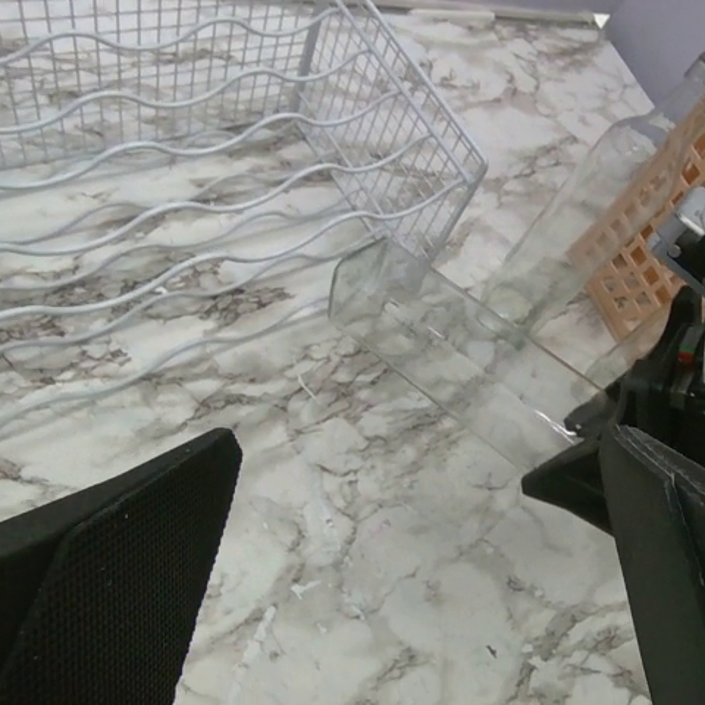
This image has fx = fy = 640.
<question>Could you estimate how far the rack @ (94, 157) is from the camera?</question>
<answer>0.464 m</answer>
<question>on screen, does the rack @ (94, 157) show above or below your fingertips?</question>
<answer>above</answer>
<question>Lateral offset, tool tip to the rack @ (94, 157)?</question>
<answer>0.251 m left</answer>
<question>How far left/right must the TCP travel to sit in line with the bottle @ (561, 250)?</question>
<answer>0.090 m right</answer>
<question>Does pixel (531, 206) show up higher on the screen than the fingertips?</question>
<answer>yes</answer>
